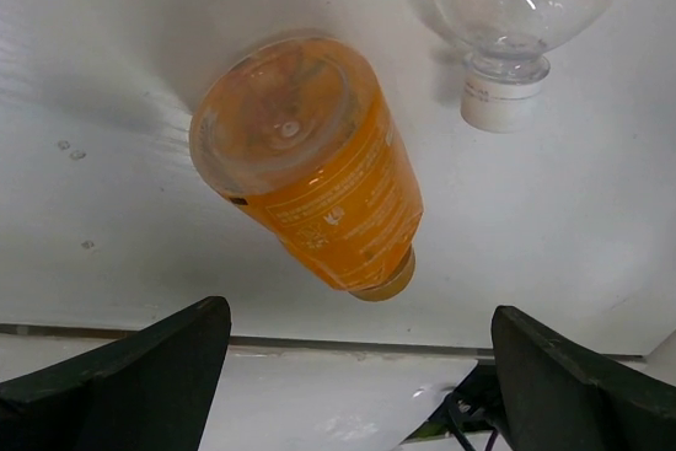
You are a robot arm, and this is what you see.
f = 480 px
sideways alignment to the orange bottle located at (294, 138):
18 millimetres left
the orange bottle located at (294, 138) depth along approach from fingertips:
33 millimetres
